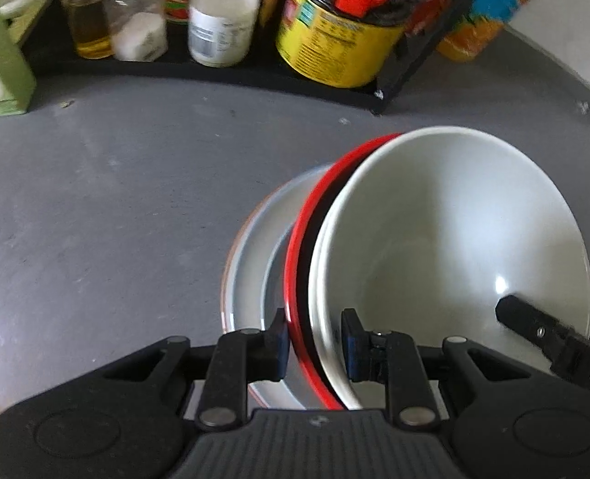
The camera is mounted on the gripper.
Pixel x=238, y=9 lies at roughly 0.224m from the camera.
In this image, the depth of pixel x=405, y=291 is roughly 0.193m.
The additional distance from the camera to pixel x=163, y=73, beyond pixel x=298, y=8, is 0.047m.
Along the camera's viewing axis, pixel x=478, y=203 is 0.173m out.
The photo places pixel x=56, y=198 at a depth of 0.227m.
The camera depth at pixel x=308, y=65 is 0.259m.
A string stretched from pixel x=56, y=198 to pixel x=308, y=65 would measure 0.236m.
